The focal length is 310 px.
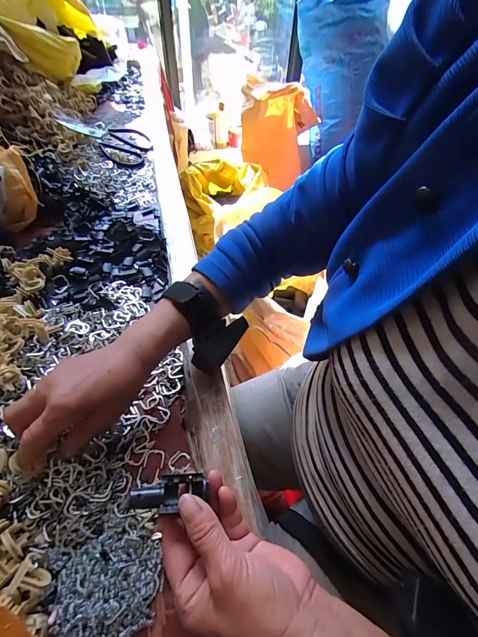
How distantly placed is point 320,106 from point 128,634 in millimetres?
2030

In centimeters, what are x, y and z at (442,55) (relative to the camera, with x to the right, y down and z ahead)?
(10.5, -13.5, 15.9)

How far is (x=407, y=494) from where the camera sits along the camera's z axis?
17.9 cm

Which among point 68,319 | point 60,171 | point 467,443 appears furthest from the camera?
point 60,171

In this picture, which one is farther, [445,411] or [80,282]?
[80,282]

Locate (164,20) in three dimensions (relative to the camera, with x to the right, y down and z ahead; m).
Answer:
(-0.489, -1.965, 2.090)

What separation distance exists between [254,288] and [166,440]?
0.182 m

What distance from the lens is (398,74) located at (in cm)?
17.4

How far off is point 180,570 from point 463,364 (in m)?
0.210

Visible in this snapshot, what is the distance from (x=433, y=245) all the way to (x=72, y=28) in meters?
1.264

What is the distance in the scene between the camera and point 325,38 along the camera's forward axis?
4.801 ft

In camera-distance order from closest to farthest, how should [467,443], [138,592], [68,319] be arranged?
1. [467,443]
2. [138,592]
3. [68,319]

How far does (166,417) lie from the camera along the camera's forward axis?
32.8cm

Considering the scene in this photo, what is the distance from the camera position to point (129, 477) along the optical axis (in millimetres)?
293

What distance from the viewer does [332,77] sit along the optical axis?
1.557 metres

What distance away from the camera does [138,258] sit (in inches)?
18.96

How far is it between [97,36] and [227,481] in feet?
4.186

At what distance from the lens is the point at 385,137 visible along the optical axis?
185mm

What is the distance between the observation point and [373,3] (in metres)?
1.428

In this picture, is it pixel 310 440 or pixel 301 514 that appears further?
pixel 301 514

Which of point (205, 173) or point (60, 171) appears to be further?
point (205, 173)

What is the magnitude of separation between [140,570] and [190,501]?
0.317 ft

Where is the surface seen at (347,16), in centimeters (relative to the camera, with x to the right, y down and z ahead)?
(49.2, -136.6, 141.2)
